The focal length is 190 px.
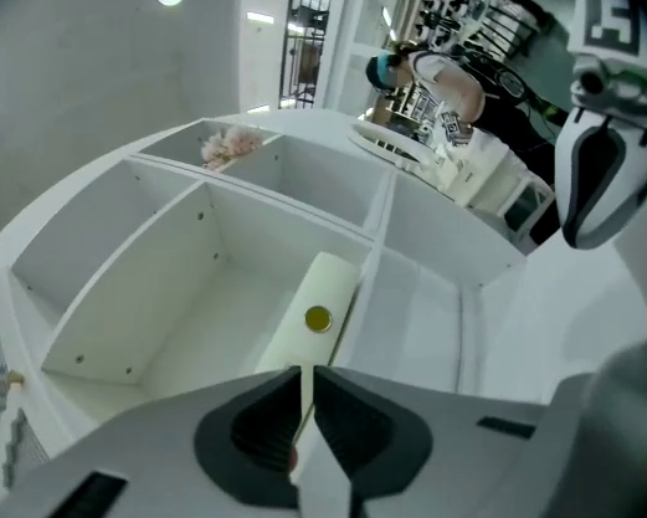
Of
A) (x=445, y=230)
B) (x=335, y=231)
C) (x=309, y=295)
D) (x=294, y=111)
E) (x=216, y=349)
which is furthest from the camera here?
(x=294, y=111)

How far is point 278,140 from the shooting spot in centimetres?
45.3

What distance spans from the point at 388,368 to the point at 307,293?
34.6cm

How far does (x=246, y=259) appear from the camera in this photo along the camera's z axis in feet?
1.404

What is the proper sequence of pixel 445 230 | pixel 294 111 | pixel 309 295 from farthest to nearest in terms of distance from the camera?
1. pixel 294 111
2. pixel 445 230
3. pixel 309 295

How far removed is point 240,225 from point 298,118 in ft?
5.180

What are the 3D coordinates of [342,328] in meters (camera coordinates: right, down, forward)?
(0.022, 0.079, 0.205)

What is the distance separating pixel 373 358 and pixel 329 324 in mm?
302

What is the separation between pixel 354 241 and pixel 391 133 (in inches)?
72.96

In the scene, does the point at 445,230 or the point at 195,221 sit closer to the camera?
the point at 195,221

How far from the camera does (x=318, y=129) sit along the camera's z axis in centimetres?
126.8

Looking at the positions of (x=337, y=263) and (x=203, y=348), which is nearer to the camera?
(x=337, y=263)

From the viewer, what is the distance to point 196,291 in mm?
374

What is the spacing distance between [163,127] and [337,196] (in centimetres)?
324.9

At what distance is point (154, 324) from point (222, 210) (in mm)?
263

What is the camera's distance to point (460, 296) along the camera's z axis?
602 millimetres

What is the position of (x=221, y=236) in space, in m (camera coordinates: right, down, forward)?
(-0.233, -0.055, 0.394)

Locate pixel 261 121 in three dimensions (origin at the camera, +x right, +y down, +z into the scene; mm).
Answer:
(-452, -1077, 1232)

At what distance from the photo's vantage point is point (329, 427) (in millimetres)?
83

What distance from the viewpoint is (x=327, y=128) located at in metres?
1.328

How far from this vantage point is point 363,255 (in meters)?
0.288

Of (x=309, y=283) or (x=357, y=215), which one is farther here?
(x=357, y=215)

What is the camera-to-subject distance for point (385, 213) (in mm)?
334
